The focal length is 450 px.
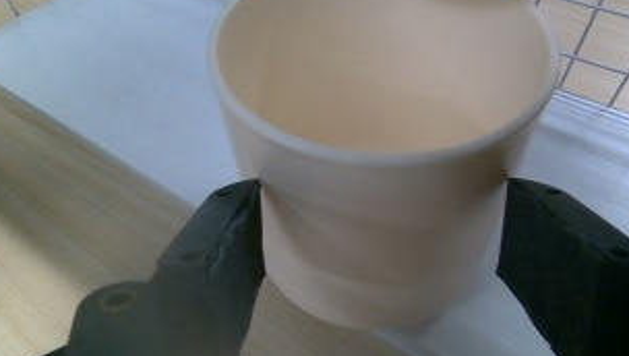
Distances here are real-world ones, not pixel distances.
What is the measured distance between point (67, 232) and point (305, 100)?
0.126 m

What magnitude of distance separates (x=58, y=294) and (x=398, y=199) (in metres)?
0.165

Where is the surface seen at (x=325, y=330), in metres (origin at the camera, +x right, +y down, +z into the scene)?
(0.005, 0.058, 0.169)

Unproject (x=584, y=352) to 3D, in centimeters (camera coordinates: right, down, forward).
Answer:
(4.5, 2.9, 7.1)

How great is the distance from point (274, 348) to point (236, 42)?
11.0 cm

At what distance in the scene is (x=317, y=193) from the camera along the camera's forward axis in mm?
86

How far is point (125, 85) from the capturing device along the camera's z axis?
247 mm

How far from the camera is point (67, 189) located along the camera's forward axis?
0.733 ft

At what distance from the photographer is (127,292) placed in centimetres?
6.7

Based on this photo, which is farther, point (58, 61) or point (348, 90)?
point (58, 61)

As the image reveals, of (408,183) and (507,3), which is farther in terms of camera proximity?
(507,3)

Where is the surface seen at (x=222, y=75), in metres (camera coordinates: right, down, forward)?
(-0.019, -0.022, 0.097)

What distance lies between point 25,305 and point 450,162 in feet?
0.608

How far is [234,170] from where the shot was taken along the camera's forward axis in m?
0.204

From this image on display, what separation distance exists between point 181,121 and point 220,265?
0.167m

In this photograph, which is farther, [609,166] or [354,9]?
[609,166]

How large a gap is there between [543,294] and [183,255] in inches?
2.60

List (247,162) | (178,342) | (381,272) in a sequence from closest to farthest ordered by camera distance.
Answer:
(178,342), (247,162), (381,272)

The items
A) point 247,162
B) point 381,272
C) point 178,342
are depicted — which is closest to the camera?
point 178,342

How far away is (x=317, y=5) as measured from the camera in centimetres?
14.9

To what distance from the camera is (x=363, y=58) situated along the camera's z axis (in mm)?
168

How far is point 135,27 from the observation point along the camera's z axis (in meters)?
0.285

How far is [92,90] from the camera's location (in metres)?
0.246
